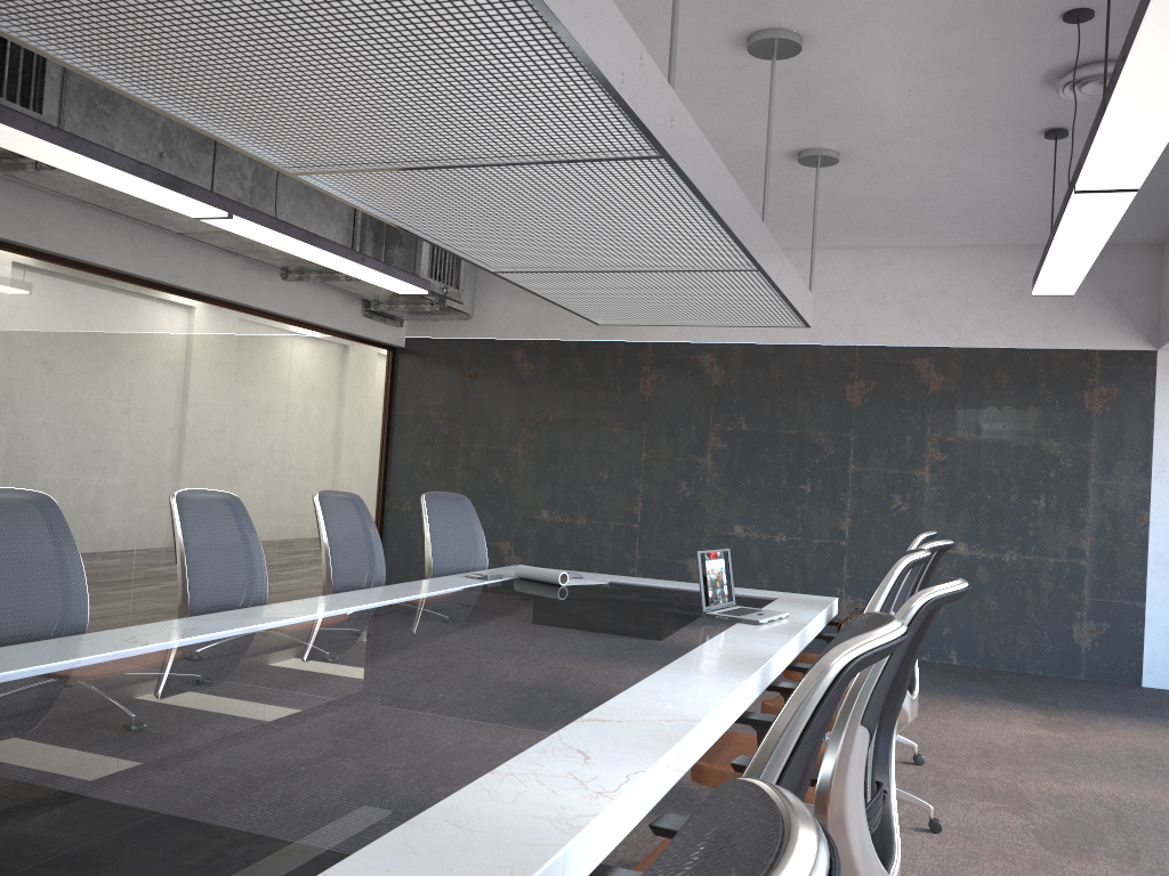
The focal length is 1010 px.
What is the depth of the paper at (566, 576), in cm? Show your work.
Opposite edges: (514, 571), (607, 583)
True size ≈ 50.1 cm
Size in pixels = √((607 − 514)² + (583 − 571)²) = 94 px
Depth = focal length × true size ÷ size in pixels = 1010 × 50.1 ÷ 94 = 538.3 cm
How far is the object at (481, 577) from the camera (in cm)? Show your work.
Opposite edges: (465, 574), (503, 578)
True size ≈ 19.7 cm
Size in pixels = √((503 − 465)² + (578 − 574)²) = 38 px
Depth = focal length × true size ÷ size in pixels = 1010 × 19.7 ÷ 38 = 523.6 cm
